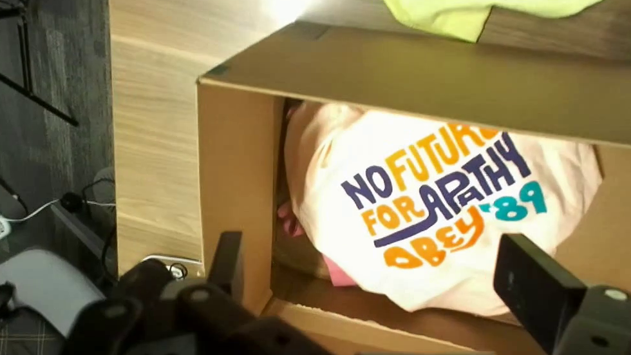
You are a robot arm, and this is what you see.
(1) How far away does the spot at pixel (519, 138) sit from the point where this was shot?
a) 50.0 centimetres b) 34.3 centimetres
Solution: a
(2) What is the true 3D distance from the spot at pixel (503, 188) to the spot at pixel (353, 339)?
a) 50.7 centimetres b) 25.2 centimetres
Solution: b
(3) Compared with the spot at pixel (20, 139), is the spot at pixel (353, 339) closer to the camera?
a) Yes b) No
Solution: a
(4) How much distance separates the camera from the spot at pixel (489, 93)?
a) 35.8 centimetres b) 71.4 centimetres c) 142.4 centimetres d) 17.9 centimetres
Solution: a
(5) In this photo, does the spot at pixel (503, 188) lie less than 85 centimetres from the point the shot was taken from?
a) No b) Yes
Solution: b
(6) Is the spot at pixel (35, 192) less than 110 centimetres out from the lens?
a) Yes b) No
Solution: b
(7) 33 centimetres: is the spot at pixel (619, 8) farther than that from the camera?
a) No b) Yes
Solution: b
